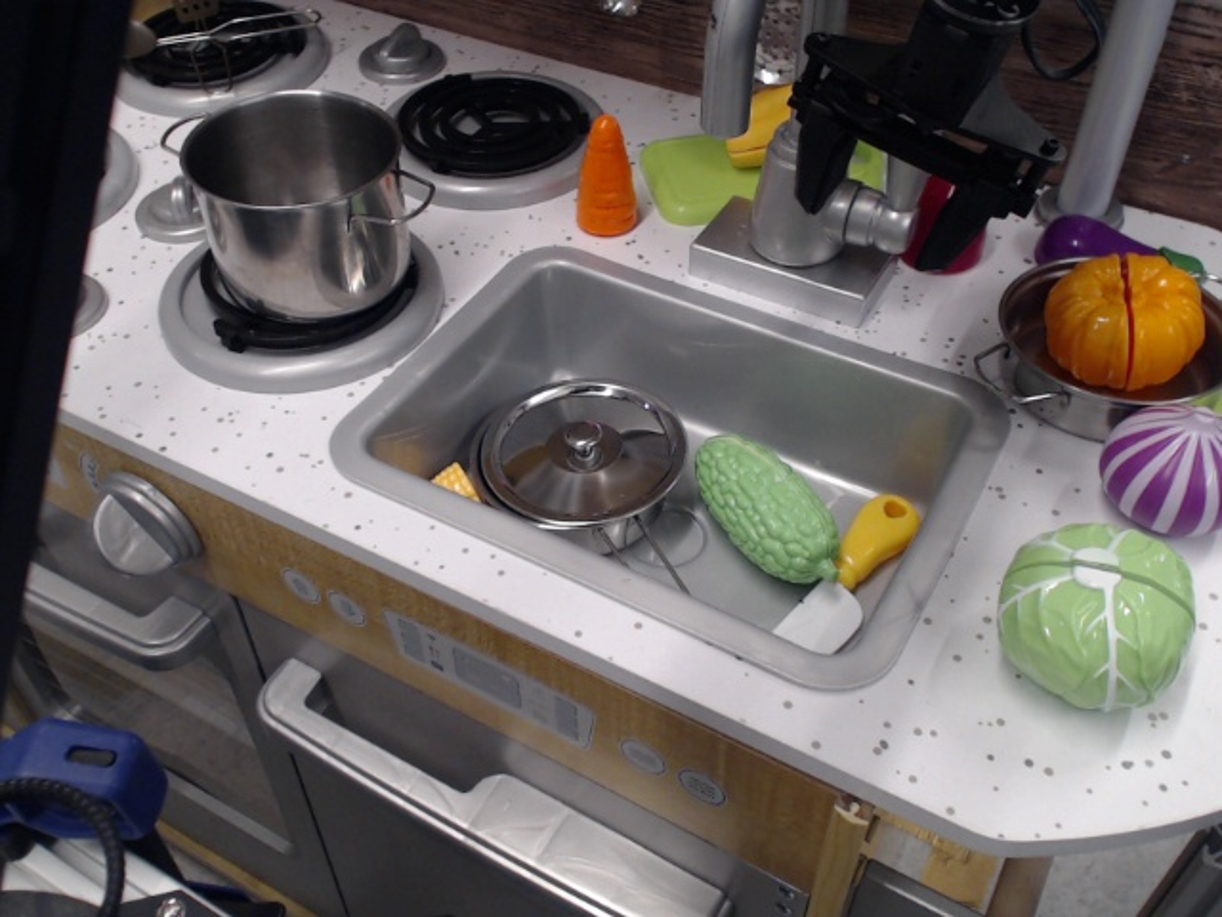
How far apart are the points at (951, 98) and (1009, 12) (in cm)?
3.6
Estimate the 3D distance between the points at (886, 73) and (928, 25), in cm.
3.4
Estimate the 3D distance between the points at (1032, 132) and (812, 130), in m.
0.079
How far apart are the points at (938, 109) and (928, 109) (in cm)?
0.3
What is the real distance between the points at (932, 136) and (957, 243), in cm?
4.1
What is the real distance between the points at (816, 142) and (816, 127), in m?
0.007
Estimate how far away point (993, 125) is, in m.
0.414
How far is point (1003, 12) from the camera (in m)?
0.373
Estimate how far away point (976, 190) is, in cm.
42.1
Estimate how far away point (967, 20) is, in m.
0.372
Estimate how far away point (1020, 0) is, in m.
0.377
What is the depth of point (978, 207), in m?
0.425
